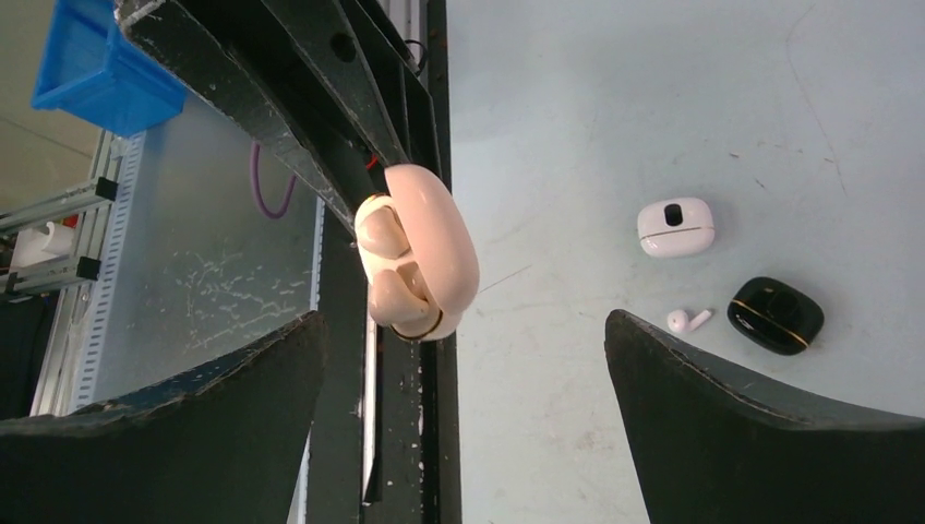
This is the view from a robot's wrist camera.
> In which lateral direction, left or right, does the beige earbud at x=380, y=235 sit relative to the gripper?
The side of the gripper that the beige earbud at x=380, y=235 is on is the left.
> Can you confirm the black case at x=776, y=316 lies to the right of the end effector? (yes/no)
yes
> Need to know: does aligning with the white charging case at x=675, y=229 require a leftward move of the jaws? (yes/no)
no
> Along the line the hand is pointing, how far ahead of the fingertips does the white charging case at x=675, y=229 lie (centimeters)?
For the fingertips to be even with the white charging case at x=675, y=229, the arm must advance 16.1 cm.
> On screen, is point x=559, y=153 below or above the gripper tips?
Point x=559, y=153 appears above the gripper tips in the camera image.
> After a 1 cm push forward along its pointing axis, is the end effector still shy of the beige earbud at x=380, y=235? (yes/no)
yes
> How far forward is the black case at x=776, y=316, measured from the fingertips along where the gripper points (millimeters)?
The approach depth from the fingertips to the black case at x=776, y=316 is about 89 mm.
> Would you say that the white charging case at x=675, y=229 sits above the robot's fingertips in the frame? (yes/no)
Yes.
